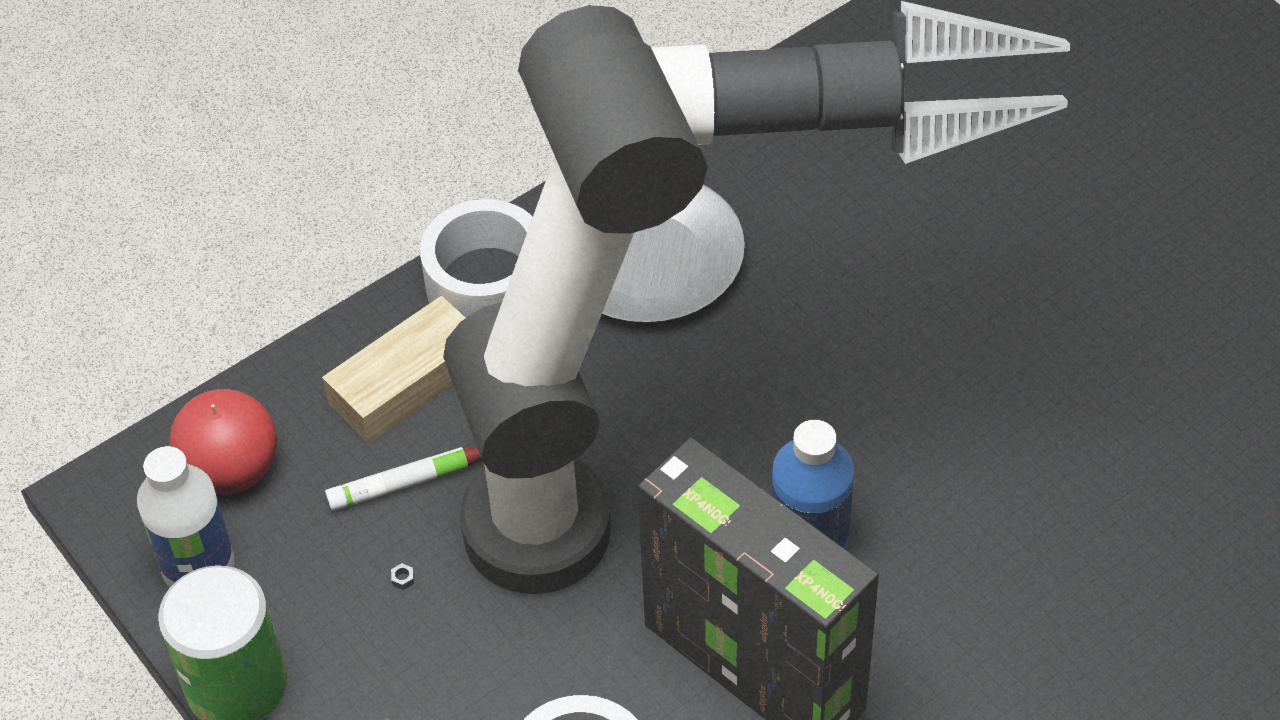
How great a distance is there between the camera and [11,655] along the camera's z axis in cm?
265.9

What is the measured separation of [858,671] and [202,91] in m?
1.737

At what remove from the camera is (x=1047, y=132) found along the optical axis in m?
2.060

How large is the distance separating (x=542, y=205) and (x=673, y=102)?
0.115 m

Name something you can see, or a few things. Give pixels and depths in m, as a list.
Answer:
- block [394, 372]: 1.886 m
- can [223, 644]: 1.659 m

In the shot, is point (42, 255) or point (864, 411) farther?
point (42, 255)

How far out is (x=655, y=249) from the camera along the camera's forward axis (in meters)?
1.991

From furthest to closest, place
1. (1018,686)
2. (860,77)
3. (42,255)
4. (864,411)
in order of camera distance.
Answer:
(42,255), (864,411), (1018,686), (860,77)

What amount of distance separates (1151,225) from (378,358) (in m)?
0.641

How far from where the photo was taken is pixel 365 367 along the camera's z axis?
6.199 ft

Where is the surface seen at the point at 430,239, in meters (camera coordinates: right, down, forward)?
(-0.168, -0.096, 1.947)

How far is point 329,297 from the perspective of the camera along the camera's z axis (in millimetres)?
2943

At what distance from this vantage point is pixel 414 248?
2.985m

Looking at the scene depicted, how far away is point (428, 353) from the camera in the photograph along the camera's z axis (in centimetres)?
189.6

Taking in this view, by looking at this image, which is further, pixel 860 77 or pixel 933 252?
pixel 933 252

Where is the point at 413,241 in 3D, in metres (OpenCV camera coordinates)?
(-0.278, -0.146, 2.992)

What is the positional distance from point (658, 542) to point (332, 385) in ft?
1.125

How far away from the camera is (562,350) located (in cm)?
161.3
